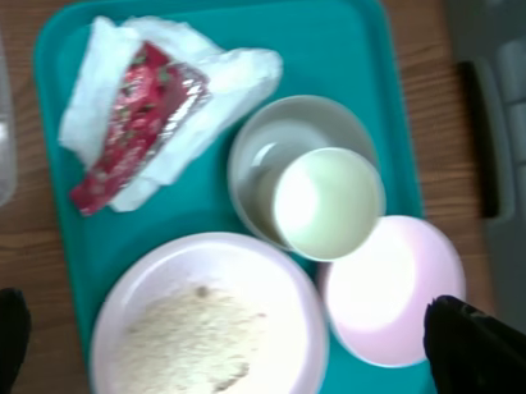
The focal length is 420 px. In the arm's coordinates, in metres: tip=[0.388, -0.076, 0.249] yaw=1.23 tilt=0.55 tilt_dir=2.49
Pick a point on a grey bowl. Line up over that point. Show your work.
Grey bowl: at (302, 124)
Going straight down, the gripper lands at: (173, 223)
Error right in the picture ≈ 0.108 m
Error up in the picture ≈ 0.084 m
Picture right, in the arm's axes = (cos(yaw), sin(yaw)) = (cos(1.23), sin(1.23)) = (0.334, 0.942)
Picture up, in the arm's axes = (-sin(yaw), cos(yaw)) = (-0.942, 0.334)
Move = error right · picture right + error up · picture up = 0.108 · (0.334, 0.942) + 0.084 · (-0.942, 0.334) = (-0.043, 0.130) m
New position = tip + move = (0.388, -0.076) + (-0.043, 0.130) = (0.345, 0.054) m
Length of the move = √((-0.043)² + 0.130²) = 0.137 m
Lined up before moving (within 0.02 m)? 0.137 ≥ 0.02, so no
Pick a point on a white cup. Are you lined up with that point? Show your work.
White cup: at (320, 195)
Going straight down, the gripper lands at: (173, 223)
Error right in the picture ≈ 0.096 m
Error up in the picture ≈ 0.025 m
Picture right, in the arm's axes = (cos(yaw), sin(yaw)) = (cos(1.23), sin(1.23)) = (0.334, 0.942)
Picture up, in the arm's axes = (-sin(yaw), cos(yaw)) = (-0.942, 0.334)
Move = error right · picture right + error up · picture up = 0.096 · (0.334, 0.942) + 0.025 · (-0.942, 0.334) = (0.009, 0.099) m
New position = tip + move = (0.388, -0.076) + (0.009, 0.099) = (0.397, 0.023) m
Length of the move = √(0.009² + 0.099²) = 0.099 m
Lined up (within 0.02 m)? 0.099 ≥ 0.02, so no
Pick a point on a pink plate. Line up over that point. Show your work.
Pink plate: at (379, 285)
Going straight down, the gripper lands at: (173, 223)
Error right in the picture ≈ 0.183 m
Error up in the picture ≈ -0.056 m
Picture right, in the arm's axes = (cos(yaw), sin(yaw)) = (cos(1.23), sin(1.23)) = (0.334, 0.942)
Picture up, in the arm's axes = (-sin(yaw), cos(yaw)) = (-0.942, 0.334)
Move = error right · picture right + error up · picture up = 0.183 · (0.334, 0.942) + (-0.056) · (-0.942, 0.334) = (0.114, 0.154) m
New position = tip + move = (0.388, -0.076) + (0.114, 0.154) = (0.502, 0.078) m
Length of the move = √(0.114² + 0.154²) = 0.192 m
Lined up before moving (within 0.02 m)? 0.192 ≥ 0.02, so no
